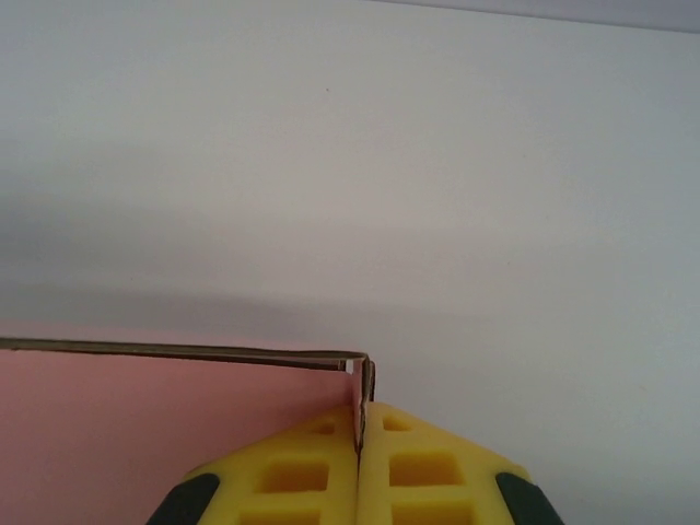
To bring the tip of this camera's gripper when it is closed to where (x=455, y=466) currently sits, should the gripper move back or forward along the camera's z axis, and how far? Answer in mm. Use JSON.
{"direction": "back", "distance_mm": 27}

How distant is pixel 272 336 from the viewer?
215 mm

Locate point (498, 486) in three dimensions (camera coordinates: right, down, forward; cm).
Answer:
(2.1, 3.2, 6.1)

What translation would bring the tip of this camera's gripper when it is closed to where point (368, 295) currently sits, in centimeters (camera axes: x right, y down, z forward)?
(0.8, -1.7, 13.9)

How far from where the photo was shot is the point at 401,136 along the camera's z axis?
31.7cm

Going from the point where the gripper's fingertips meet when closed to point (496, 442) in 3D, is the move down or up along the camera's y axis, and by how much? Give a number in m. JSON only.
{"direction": "down", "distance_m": 0.045}

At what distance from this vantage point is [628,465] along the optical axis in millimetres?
188

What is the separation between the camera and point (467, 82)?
14.37 inches

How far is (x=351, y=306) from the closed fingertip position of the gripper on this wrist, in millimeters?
134

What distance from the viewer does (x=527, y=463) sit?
0.610 feet

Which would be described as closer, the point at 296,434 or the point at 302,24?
the point at 296,434

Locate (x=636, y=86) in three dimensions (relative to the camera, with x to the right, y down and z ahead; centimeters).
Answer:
(25.5, -15.7, 37.9)

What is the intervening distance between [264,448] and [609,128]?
375 mm

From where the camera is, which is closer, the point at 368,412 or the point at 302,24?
the point at 368,412

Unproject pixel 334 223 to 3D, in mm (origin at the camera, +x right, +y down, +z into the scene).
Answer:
(-11, -23, 262)

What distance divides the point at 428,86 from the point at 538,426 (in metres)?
0.277

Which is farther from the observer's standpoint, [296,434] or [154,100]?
[154,100]

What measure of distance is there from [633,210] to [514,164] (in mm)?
84

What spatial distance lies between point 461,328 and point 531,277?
5.8cm

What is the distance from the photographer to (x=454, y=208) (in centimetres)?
27.6

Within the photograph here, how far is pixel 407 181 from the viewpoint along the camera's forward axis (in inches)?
11.35

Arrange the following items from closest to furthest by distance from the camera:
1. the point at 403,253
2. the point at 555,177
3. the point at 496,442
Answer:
the point at 496,442, the point at 403,253, the point at 555,177

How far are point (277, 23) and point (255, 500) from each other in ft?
1.444

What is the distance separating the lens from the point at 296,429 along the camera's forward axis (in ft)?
0.259

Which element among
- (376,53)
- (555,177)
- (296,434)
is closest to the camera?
(296,434)

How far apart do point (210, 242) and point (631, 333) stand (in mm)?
239

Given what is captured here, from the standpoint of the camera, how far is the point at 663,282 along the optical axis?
251 millimetres
